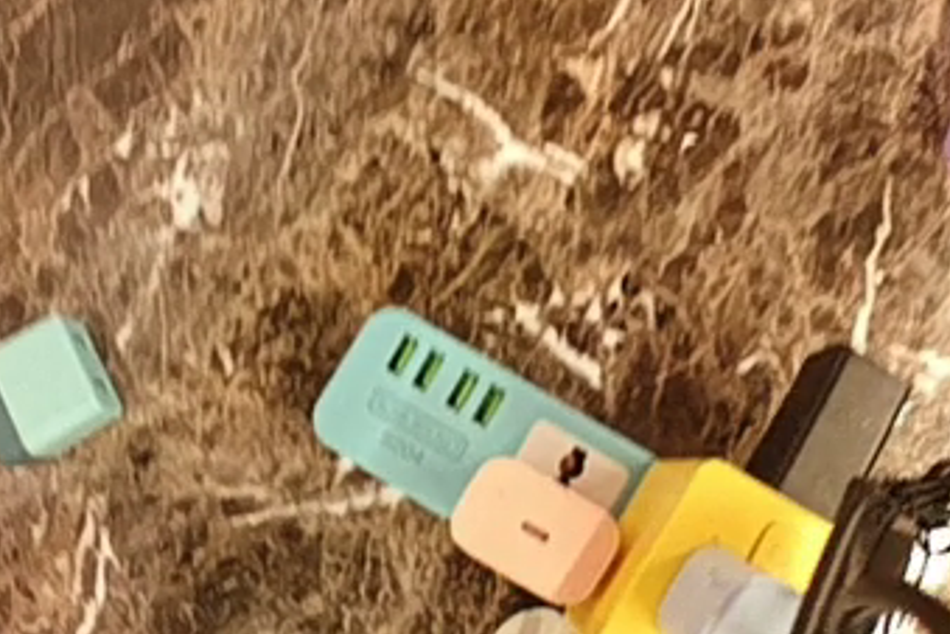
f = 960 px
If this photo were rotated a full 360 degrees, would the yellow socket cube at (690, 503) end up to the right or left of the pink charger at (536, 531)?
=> Right
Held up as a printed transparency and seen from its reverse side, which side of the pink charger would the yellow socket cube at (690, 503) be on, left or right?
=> Left
